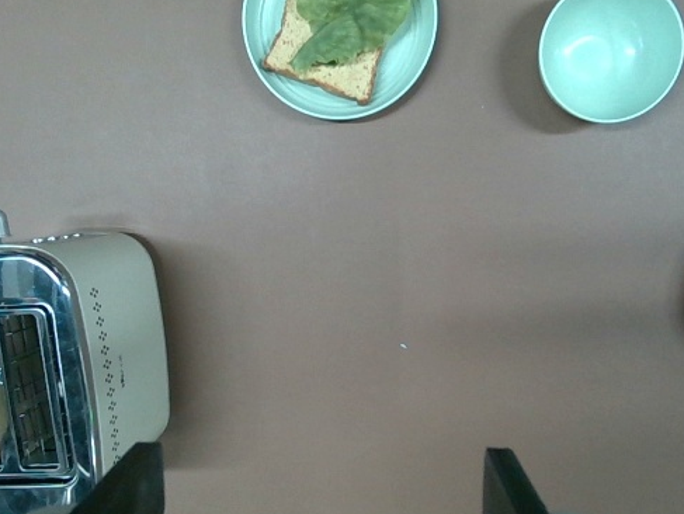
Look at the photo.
The depth at point <613, 367> is 23.4 inches.
The picture puts point <513, 219> at a depth of 23.0 inches.
From where the picture was taken, point <396, 365> is about 24.2 inches away.
Seen from the camera, point <273, 320> lies at a depth of 24.4 inches.
